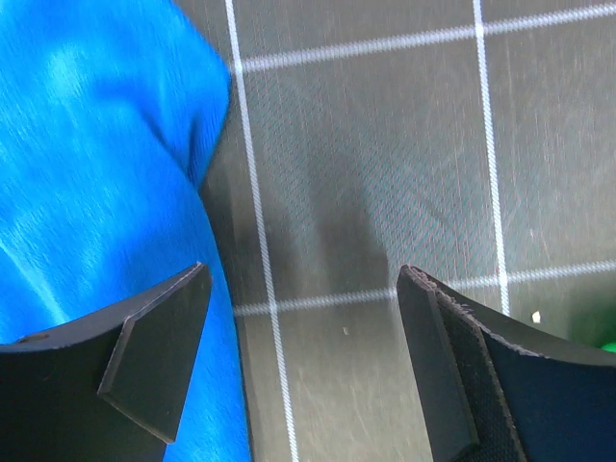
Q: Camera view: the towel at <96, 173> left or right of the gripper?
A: Left, that's it.
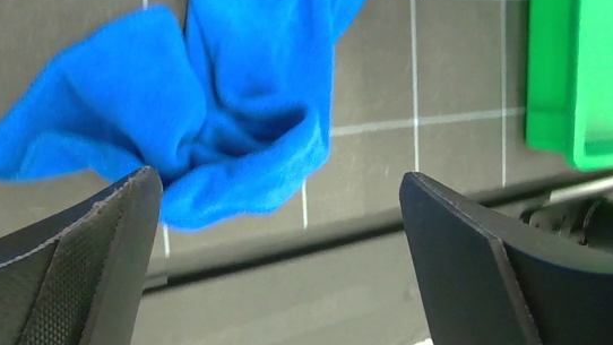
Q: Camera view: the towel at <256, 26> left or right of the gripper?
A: Left, that's it.
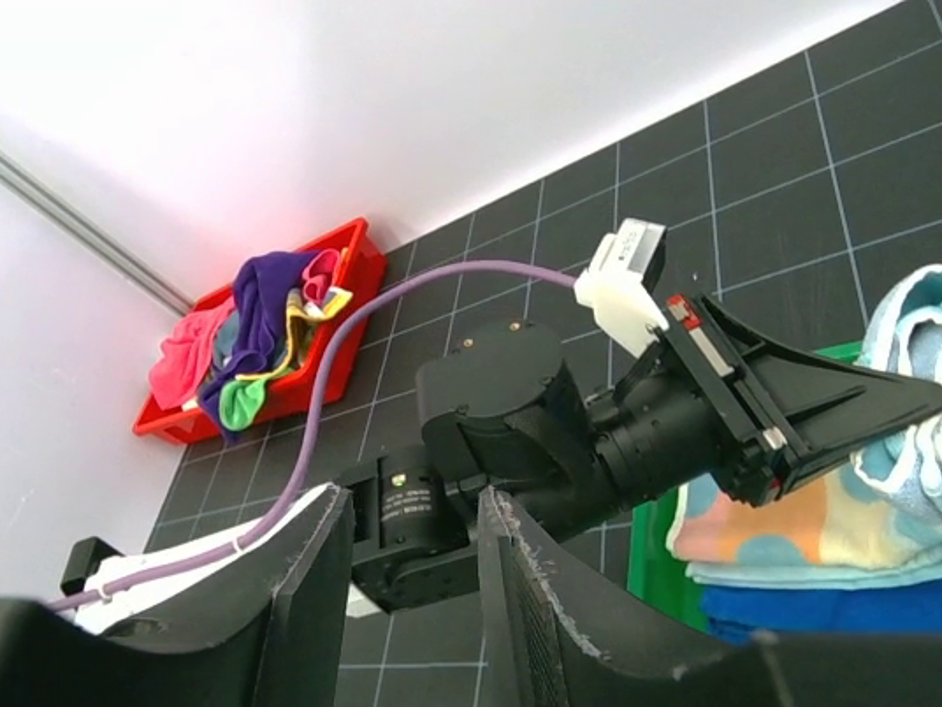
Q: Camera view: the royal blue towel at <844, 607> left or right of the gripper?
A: Right, that's it.
